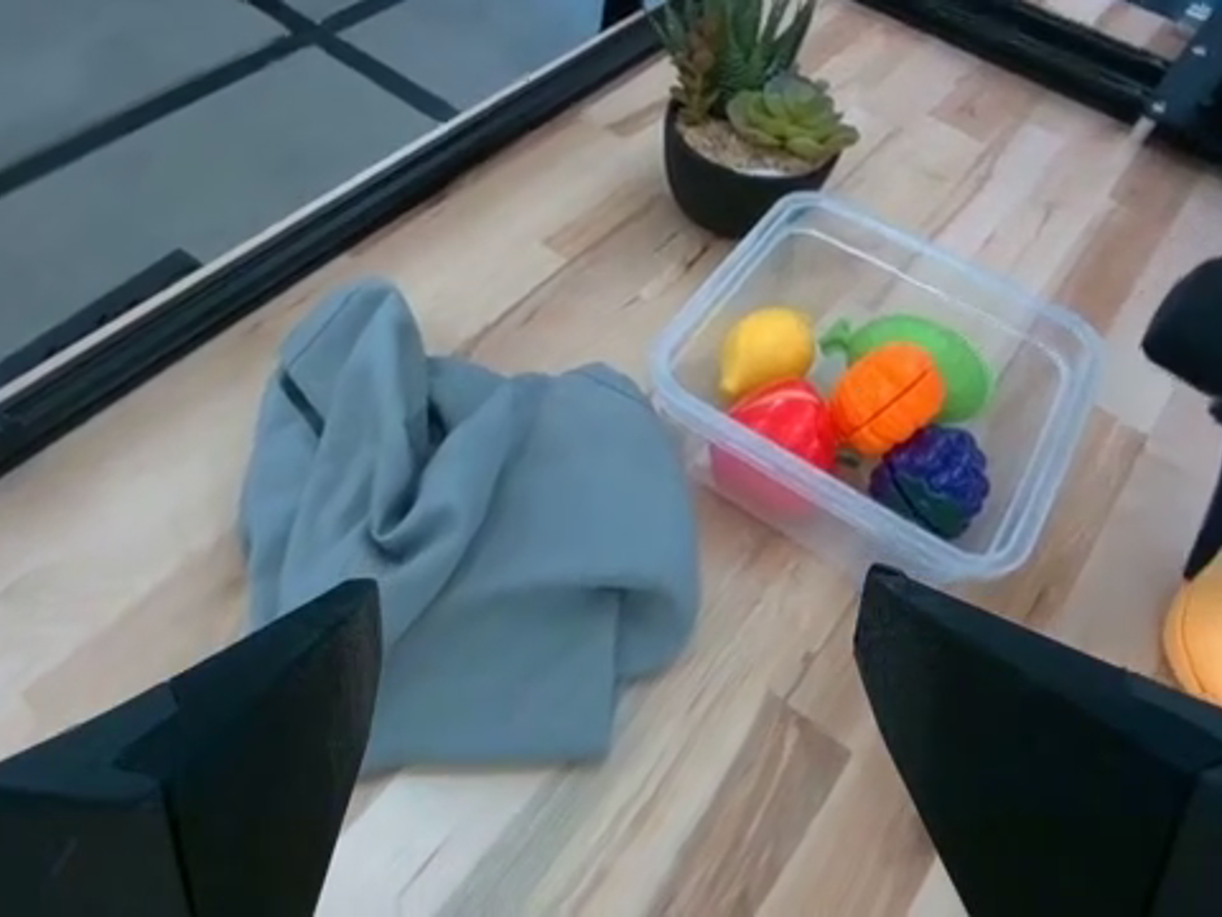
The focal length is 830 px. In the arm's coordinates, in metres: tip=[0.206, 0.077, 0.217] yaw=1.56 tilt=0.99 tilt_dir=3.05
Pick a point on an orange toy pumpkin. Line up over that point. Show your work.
Orange toy pumpkin: at (889, 396)
Where the gripper would land: (486, 898)
Offset right in the picture ~ 0.166 m
Offset up in the picture ~ 0.192 m
Picture right, in the arm's axes = (cos(yaw), sin(yaw)) = (cos(1.56), sin(1.56)) = (0.011, 1.000)
Picture up, in the arm's axes = (-sin(yaw), cos(yaw)) = (-1.000, 0.011)
Move = offset right * picture right + offset up * picture up = 0.166 * (0.011, 1.000) + 0.192 * (-1.000, 0.011) = (-0.190, 0.168) m
New position = tip + move = (0.206, 0.077) + (-0.190, 0.168) = (0.016, 0.245) m
Distance to move = sqrt((-0.190)**2 + 0.168**2) = 0.254 m
Already lined up (within 0.02 m)? 0.254 >= 0.02, so no
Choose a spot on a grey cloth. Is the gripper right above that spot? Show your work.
Grey cloth: at (459, 482)
Where the gripper would land: (486, 898)
Offset right in the picture ~ -0.020 m
Offset up in the picture ~ 0.126 m
Picture right, in the arm's axes = (cos(yaw), sin(yaw)) = (cos(1.56), sin(1.56)) = (0.011, 1.000)
Picture up, in the arm's axes = (-sin(yaw), cos(yaw)) = (-1.000, 0.011)
Move = offset right * picture right + offset up * picture up = -0.020 * (0.011, 1.000) + 0.126 * (-1.000, 0.011) = (-0.126, -0.019) m
New position = tip + move = (0.206, 0.077) + (-0.126, -0.019) = (0.080, 0.058) m
Distance to move = sqrt((-0.126)**2 + (-0.019)**2) = 0.127 m
Lined up (within 0.02 m)? 0.127 >= 0.02, so no
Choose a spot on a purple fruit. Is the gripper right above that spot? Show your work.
Purple fruit: at (927, 482)
Where the gripper would land: (486, 898)
Offset right in the picture ~ 0.180 m
Offset up in the picture ~ 0.156 m
Picture right, in the arm's axes = (cos(yaw), sin(yaw)) = (cos(1.56), sin(1.56)) = (0.011, 1.000)
Picture up, in the arm's axes = (-sin(yaw), cos(yaw)) = (-1.000, 0.011)
Move = offset right * picture right + offset up * picture up = 0.180 * (0.011, 1.000) + 0.156 * (-1.000, 0.011) = (-0.154, 0.182) m
New position = tip + move = (0.206, 0.077) + (-0.154, 0.182) = (0.052, 0.259) m
Distance to move = sqrt((-0.154)**2 + 0.182**2) = 0.238 m
Lined up (within 0.02 m)? 0.238 >= 0.02, so no
